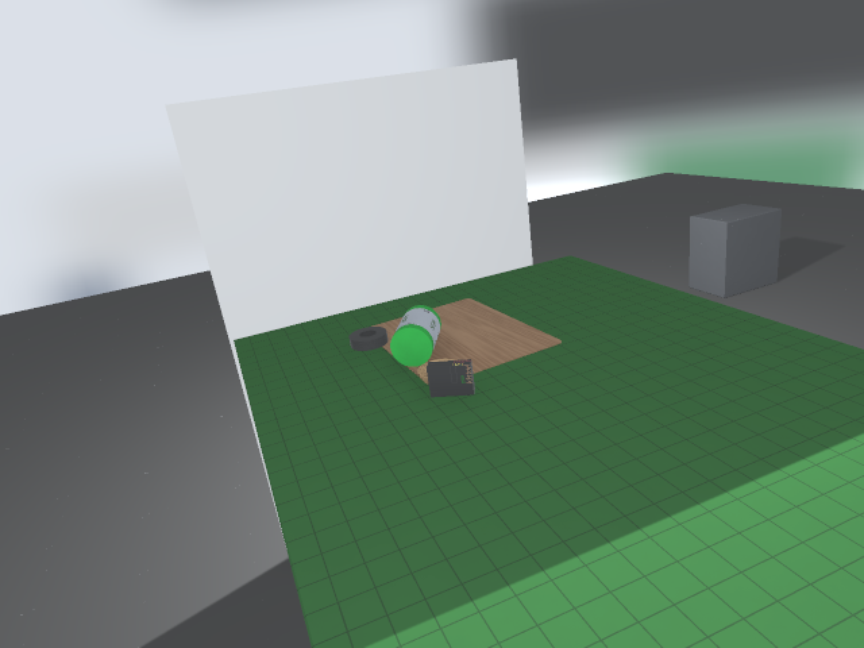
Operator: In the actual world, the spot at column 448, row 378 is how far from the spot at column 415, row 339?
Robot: 13 cm
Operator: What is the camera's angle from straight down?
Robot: 69°
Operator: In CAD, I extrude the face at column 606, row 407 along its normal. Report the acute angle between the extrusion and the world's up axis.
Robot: 0°
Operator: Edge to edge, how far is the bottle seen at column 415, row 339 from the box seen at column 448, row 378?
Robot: 9 cm
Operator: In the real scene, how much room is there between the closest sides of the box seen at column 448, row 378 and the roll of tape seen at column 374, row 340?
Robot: 21 cm
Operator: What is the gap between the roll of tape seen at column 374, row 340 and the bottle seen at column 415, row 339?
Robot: 4 cm
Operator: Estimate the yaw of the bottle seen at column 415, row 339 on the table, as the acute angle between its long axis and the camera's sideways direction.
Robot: 81°
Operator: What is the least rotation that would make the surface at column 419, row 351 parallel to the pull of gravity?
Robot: 0°
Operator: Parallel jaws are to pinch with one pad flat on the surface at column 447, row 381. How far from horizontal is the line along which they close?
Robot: 0°
